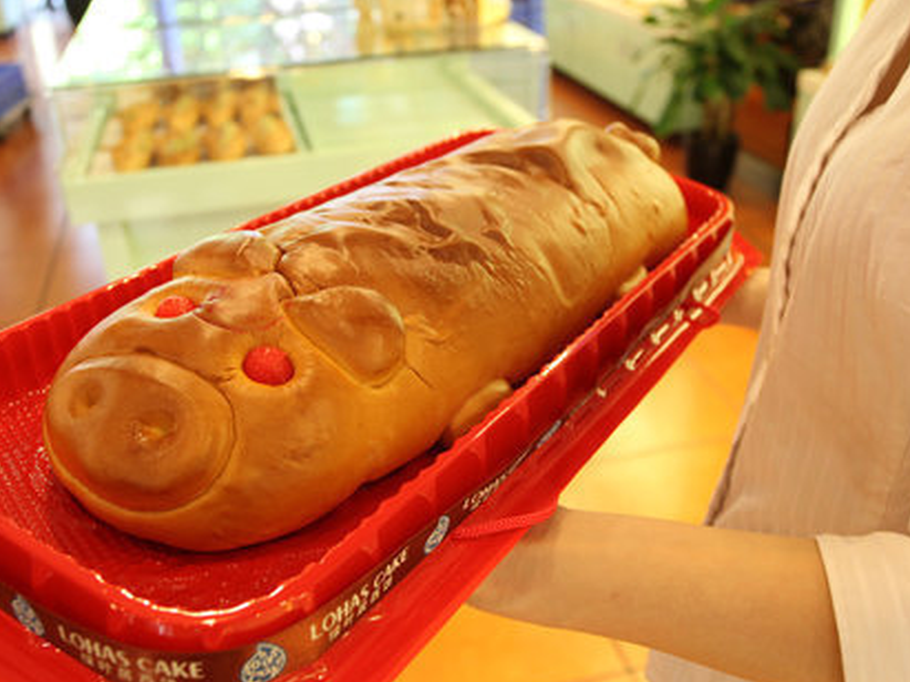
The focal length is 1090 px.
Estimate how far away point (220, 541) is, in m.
0.834
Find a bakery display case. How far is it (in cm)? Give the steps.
Pixel: (255, 89)
Edges: (60, 120), (543, 45)
Size in the image = sqrt((543 - 60)**2 + (120 - 45)**2) = 489 px
Real size ~ 110.0 cm
Distance = focal length * real size / size in the image = 1090 * 110.0 / 489 = 245.2 cm
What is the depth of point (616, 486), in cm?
245.2
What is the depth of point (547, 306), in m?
1.122
